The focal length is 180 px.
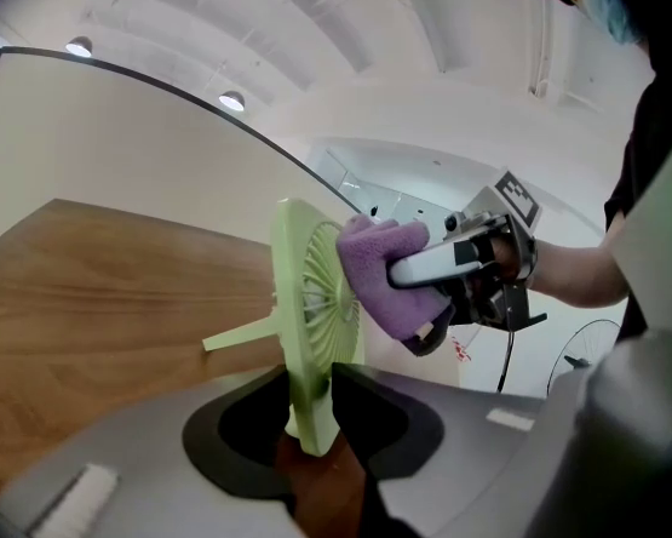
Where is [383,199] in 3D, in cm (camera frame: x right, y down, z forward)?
(115.6, -167.8, 427.2)

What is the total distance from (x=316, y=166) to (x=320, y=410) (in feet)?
13.96

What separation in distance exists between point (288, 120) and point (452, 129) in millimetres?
3295

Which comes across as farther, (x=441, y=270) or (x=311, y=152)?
(x=311, y=152)

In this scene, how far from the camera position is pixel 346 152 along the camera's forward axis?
11.606ft

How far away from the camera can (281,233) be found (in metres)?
0.08

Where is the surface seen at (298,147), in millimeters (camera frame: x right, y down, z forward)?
(-737, -2613, 3451)

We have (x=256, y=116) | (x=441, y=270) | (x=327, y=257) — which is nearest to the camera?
(x=327, y=257)

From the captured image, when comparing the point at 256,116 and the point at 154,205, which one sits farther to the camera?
the point at 256,116

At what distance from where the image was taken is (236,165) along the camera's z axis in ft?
1.19

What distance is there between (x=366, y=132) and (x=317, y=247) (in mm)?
3024

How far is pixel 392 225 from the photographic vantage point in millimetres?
140

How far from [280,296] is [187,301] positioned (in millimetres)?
148

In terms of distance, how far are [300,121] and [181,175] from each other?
13.202 ft

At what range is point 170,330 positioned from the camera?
11.3 centimetres

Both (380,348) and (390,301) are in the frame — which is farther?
(380,348)

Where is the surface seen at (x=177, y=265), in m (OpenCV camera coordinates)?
(-0.213, -0.006, 0.194)

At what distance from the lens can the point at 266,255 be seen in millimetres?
445

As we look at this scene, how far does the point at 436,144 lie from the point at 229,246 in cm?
247.2

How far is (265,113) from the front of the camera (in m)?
3.73

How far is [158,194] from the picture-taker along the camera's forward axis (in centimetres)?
25.9

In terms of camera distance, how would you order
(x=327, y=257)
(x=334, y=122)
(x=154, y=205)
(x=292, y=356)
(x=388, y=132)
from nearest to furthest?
(x=292, y=356) → (x=327, y=257) → (x=154, y=205) → (x=388, y=132) → (x=334, y=122)

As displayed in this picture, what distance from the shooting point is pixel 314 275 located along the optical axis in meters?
0.10
